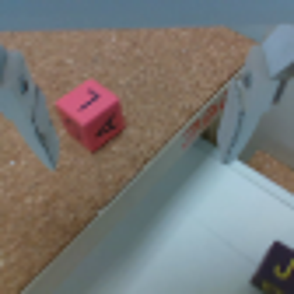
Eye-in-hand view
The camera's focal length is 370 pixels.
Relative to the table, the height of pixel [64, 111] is 3 cm.
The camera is 24 cm above the table.
